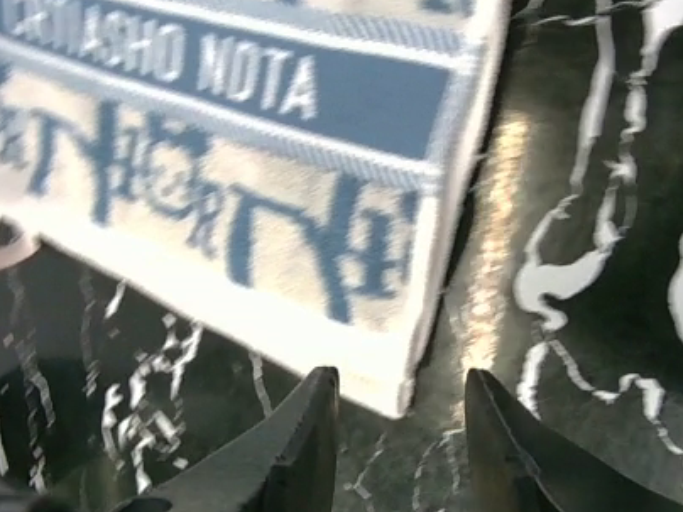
Question: How far is it, along the gripper's heading, from the fingertips to the light blue towel at [220, 90]? A rough figure will do. Tell me briefly.
Answer: 104 mm more.

Question: Which way is the light blue towel at [220, 90] from the gripper, left or right? Tell me briefly.
Answer: Looks like left.

